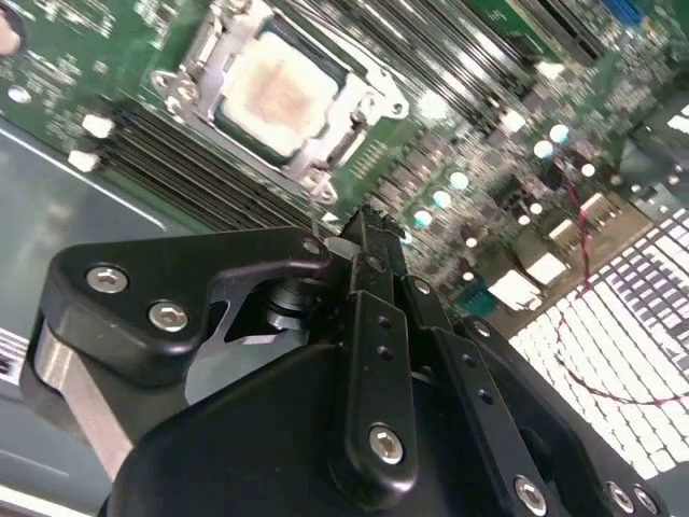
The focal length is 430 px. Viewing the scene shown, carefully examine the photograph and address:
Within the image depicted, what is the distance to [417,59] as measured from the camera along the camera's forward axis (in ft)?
0.609

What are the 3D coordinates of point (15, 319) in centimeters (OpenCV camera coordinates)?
(-21.0, 4.0, 27.2)

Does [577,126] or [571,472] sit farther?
[577,126]

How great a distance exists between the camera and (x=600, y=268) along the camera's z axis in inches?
7.88

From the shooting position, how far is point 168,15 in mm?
180

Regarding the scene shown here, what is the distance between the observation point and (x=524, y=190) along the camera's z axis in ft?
0.709

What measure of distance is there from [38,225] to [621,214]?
0.278 m

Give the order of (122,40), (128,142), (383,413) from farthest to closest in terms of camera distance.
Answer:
(128,142) → (122,40) → (383,413)

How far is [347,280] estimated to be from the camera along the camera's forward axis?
0.371 feet

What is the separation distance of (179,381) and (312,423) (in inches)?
0.92

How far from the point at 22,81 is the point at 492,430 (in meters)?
0.241

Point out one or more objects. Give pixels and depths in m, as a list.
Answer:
- cpu [282, 95]: 0.189 m

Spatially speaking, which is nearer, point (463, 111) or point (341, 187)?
point (463, 111)

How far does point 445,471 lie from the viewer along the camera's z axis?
0.230 ft

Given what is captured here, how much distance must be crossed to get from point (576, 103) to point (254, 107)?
0.483ft

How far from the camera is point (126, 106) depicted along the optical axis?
0.646 feet

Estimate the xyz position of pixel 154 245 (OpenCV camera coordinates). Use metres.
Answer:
(-0.036, -0.002, 0.082)

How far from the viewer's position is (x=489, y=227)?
23.0 cm
